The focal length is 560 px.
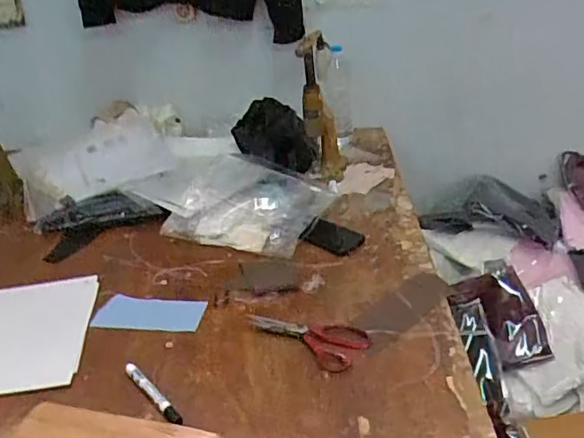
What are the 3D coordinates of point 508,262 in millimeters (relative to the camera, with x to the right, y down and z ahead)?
(579, 116, 1492)

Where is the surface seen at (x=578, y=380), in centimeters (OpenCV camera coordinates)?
(65.7, 37.2, 127.9)

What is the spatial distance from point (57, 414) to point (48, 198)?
2.058 ft

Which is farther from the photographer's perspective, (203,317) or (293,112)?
(293,112)

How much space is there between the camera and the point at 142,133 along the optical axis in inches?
55.14

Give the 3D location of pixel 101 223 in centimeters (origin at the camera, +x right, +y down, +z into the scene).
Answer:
(-40.4, 0.9, 118.1)

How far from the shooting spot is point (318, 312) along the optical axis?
90.0 centimetres

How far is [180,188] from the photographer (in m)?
1.206

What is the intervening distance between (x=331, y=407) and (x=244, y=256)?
40.3 cm

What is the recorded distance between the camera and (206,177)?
1187mm

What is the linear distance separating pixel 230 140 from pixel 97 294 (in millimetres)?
564

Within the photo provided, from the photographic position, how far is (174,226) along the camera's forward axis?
1.156 meters

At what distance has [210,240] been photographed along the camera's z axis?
3.684ft

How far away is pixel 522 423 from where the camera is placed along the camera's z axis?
124.8 centimetres

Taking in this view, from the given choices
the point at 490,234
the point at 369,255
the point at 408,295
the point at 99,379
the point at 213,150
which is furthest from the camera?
the point at 490,234

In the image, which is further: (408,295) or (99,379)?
(408,295)

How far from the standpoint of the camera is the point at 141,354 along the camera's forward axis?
880mm

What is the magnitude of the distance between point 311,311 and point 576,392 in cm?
77.6

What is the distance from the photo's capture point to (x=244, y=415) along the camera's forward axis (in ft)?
2.462

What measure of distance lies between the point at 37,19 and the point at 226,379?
1.152 metres

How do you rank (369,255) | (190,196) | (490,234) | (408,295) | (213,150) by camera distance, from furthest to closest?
(490,234) > (213,150) > (190,196) > (369,255) > (408,295)

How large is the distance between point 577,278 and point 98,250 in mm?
1189
